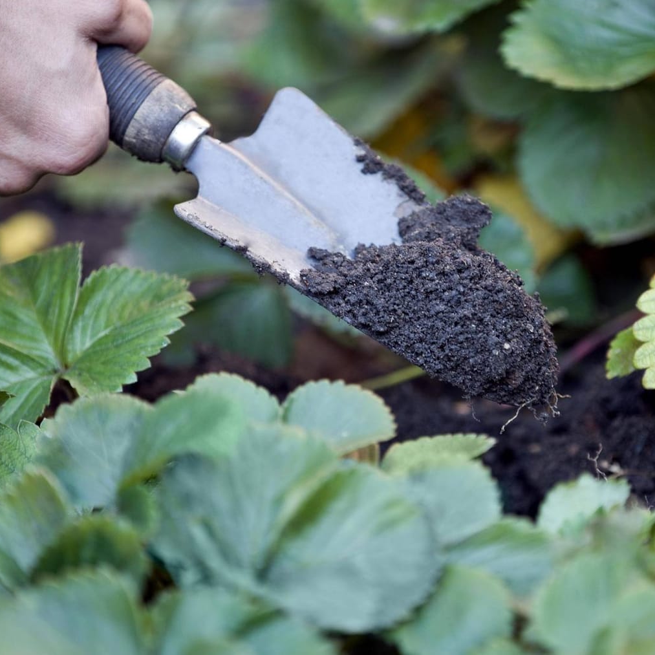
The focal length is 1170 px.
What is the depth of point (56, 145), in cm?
53.1
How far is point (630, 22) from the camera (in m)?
0.652
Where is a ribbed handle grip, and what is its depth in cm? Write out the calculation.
Location: (140, 103)
Edges: (112, 46), (163, 160)
Span in pixels = sqrt((163 - 112)^2 + (160 - 46)^2) = 125 px
True span ≈ 5.7 cm
Distance = focal length * true span / span in pixels = 1170 * 5.7 / 125 = 53.4 cm
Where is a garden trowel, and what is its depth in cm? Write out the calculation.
Location: (257, 170)
Edges: (104, 84), (397, 240)
Span in pixels = sqrt((397 - 104)^2 + (240 - 84)^2) = 332 px
True span ≈ 15.2 cm
Distance = focal length * true span / span in pixels = 1170 * 15.2 / 332 = 53.6 cm
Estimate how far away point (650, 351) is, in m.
0.491
